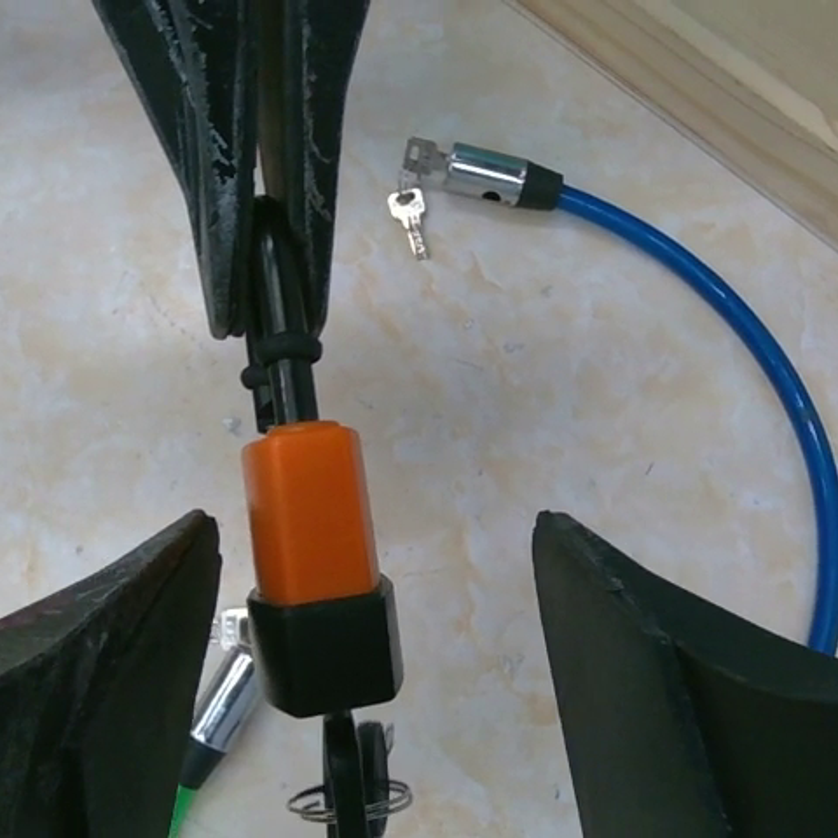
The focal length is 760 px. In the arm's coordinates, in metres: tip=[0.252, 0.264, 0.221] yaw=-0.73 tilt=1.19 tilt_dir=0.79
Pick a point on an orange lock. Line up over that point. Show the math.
Orange lock: at (301, 463)
Spot straight below the gripper: (340, 609)
Gap right in the image ≈ -0.015 m
Gap up in the image ≈ 0.005 m
Image right, in the arm's axes = (cos(yaw), sin(yaw)) = (cos(-0.73), sin(-0.73)) = (0.745, -0.667)
Image up, in the arm's axes = (-sin(yaw), cos(yaw)) = (0.667, 0.745)
Move = gap right × image right + gap up × image up = -0.015 × (0.745, -0.667) + 0.005 × (0.667, 0.745) = (-0.008, 0.014) m
New position = tip + move = (0.252, 0.264) + (-0.008, 0.014) = (0.244, 0.278) m
Distance to move = √((-0.008)² + 0.014²) = 0.016 m
Lined up to begin with (within 0.02 m)? 0.016 < 0.02, so yes
